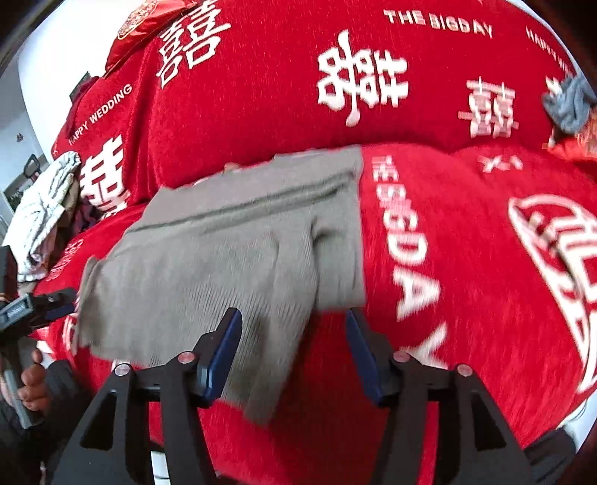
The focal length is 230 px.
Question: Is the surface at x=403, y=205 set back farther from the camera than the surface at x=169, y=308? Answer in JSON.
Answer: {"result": true}

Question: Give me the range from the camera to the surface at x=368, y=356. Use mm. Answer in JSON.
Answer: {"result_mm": 81}

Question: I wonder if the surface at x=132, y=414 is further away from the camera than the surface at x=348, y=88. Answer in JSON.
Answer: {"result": false}

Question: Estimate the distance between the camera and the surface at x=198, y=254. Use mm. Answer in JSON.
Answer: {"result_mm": 231}

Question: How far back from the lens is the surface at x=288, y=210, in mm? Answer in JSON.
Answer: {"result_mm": 247}

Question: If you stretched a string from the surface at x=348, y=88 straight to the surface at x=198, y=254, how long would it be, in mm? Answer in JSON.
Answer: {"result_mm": 401}

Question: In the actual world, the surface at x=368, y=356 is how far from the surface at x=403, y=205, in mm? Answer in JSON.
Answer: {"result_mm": 187}

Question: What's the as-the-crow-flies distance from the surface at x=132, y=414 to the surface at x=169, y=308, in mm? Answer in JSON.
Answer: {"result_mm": 158}

